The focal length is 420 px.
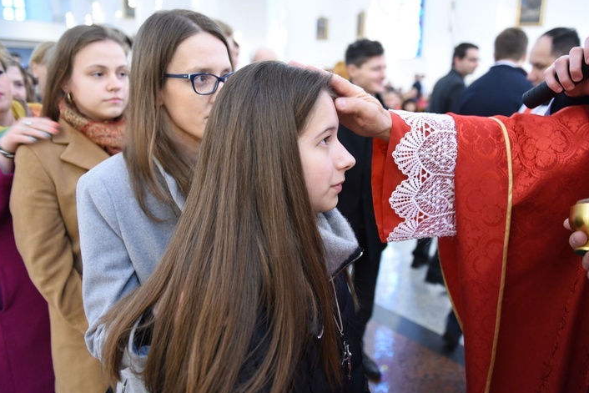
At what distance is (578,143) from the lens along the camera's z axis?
113cm

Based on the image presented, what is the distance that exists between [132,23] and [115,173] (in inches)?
504

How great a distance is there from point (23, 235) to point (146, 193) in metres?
0.49

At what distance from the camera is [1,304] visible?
1512 millimetres

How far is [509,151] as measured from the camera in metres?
1.18

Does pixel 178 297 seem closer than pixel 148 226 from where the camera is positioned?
Yes

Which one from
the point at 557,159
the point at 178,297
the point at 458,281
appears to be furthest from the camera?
the point at 458,281

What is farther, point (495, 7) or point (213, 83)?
point (495, 7)

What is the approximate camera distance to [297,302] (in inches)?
34.5

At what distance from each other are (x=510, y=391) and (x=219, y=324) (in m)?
0.95

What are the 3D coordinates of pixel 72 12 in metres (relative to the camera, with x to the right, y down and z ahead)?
(-5.75, -4.76, 10.94)

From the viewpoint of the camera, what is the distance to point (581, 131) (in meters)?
1.14

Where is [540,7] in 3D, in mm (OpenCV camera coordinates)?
(5483, -4224, 9231)

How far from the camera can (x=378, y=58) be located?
3.17 meters

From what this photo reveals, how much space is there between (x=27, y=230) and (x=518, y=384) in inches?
63.1

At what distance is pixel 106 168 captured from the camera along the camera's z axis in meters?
1.25

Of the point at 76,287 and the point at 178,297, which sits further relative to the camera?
the point at 76,287

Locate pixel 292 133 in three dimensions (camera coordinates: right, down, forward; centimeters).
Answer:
(0, -14, 89)

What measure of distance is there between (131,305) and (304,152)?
1.79 ft

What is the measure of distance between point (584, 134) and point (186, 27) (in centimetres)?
120

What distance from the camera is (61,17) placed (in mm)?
11118

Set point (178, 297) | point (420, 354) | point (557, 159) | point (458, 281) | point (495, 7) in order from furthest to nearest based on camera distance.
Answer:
point (495, 7)
point (420, 354)
point (458, 281)
point (557, 159)
point (178, 297)

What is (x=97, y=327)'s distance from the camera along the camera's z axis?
1112 millimetres
